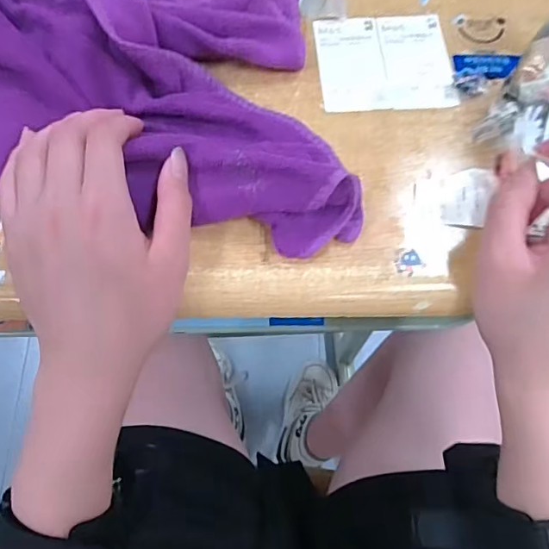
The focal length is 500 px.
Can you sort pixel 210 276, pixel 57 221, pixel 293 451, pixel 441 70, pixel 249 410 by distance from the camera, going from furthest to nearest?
pixel 249 410
pixel 293 451
pixel 441 70
pixel 210 276
pixel 57 221

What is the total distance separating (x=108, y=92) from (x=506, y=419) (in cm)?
27.7

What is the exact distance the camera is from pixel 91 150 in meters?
0.244

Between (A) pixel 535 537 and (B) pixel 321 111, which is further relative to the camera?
(B) pixel 321 111

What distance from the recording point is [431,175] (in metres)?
0.299

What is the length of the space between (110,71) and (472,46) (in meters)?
0.224

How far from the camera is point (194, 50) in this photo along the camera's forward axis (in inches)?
12.02

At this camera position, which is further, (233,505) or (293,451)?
(293,451)

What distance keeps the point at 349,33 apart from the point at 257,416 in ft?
2.554

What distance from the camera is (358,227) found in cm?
27.4

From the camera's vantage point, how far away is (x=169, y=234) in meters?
0.245

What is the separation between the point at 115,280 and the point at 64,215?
3.7cm

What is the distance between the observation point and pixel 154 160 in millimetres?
262

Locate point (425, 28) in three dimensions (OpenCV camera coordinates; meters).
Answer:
(0.095, -0.154, 0.355)

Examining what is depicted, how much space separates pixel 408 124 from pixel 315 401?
64.1 cm

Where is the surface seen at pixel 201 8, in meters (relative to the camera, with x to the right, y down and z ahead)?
(-0.042, -0.147, 0.305)

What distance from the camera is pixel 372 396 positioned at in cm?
61.2

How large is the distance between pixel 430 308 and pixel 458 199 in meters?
0.064

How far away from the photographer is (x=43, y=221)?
0.752ft

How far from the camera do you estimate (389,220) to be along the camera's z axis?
281 mm

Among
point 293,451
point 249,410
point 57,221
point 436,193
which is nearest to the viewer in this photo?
point 57,221

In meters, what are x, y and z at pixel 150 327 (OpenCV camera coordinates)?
(-0.060, 0.026, 0.240)

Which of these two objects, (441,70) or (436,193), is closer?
(436,193)
